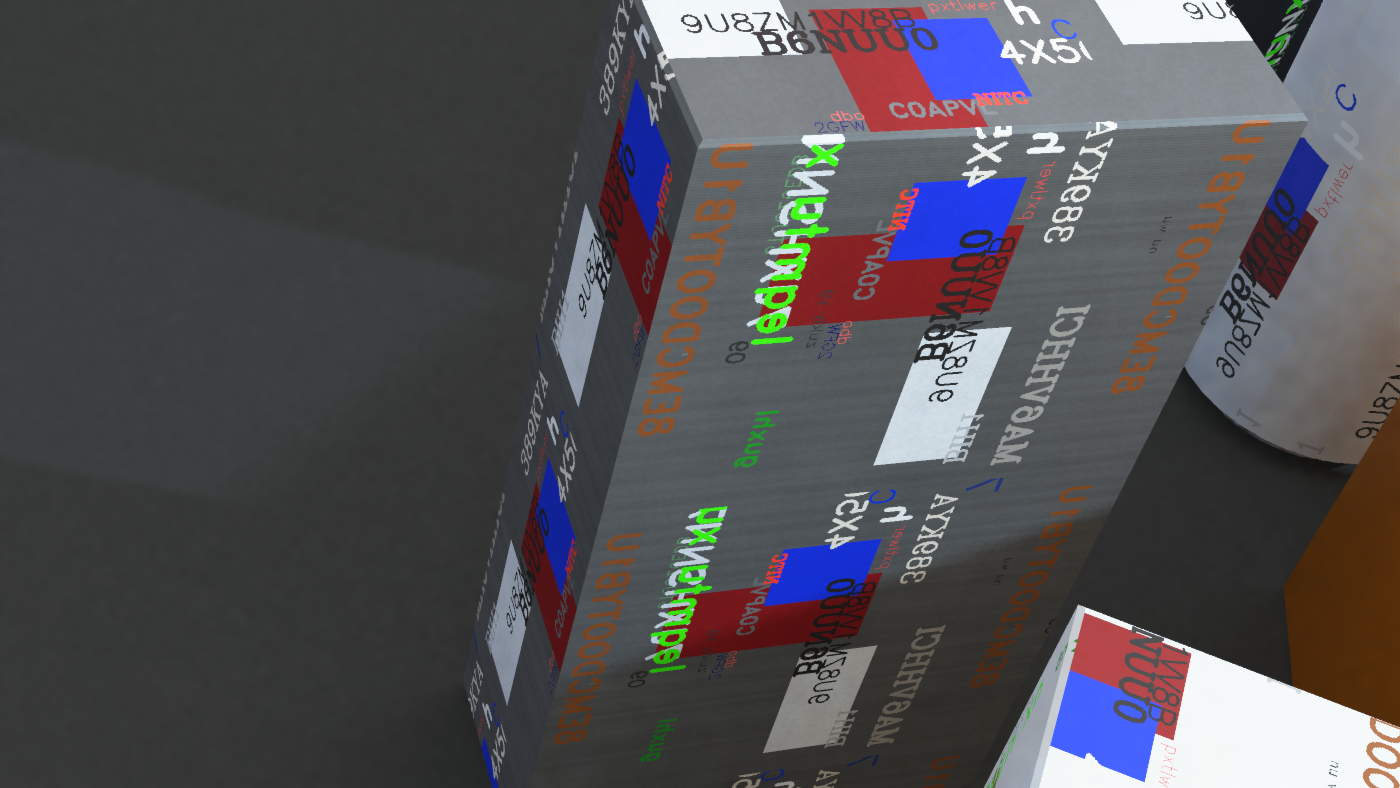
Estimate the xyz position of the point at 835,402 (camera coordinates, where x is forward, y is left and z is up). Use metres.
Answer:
(0.340, -0.020, -0.001)

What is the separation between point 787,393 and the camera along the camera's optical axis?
0.34 meters

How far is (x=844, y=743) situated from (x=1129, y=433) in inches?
3.40

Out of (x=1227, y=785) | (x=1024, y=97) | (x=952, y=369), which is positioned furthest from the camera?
(x=952, y=369)

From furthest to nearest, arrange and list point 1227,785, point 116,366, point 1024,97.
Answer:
point 116,366, point 1024,97, point 1227,785

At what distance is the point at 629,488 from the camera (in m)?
0.34

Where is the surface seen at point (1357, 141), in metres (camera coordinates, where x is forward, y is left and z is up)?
(0.469, -0.136, 0.052)

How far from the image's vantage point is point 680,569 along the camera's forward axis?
361 millimetres

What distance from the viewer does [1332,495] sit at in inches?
20.57

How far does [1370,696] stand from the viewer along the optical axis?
43.6 cm

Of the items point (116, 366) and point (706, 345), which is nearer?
point (706, 345)

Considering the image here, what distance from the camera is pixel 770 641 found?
0.38m

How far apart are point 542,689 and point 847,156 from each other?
0.408ft

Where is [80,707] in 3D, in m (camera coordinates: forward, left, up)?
(0.417, 0.113, -0.057)

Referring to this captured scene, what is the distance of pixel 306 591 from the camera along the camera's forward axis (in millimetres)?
445

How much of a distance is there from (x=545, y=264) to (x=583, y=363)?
17.9cm

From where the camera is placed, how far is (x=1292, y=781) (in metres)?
0.24

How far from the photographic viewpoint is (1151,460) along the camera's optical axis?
518 millimetres

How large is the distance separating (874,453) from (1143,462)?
0.18 m

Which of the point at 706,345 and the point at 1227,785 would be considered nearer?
the point at 1227,785

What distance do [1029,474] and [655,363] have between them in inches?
3.10

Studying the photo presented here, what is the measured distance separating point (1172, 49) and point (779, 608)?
4.44 inches
